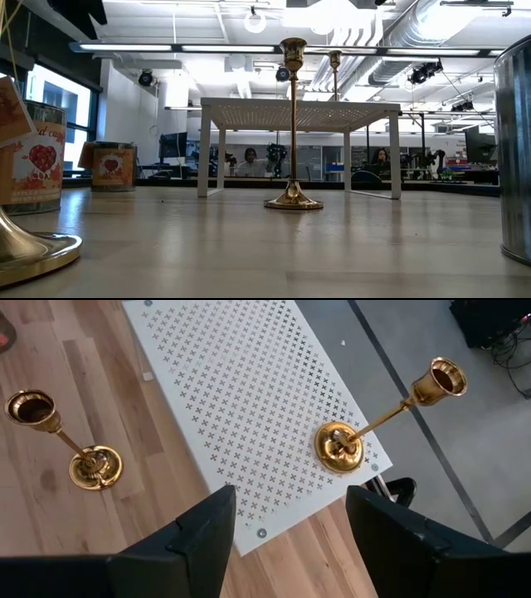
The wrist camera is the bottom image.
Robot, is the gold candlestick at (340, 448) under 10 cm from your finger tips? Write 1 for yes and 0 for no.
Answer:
0
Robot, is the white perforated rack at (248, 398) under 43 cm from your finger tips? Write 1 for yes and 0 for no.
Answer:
1
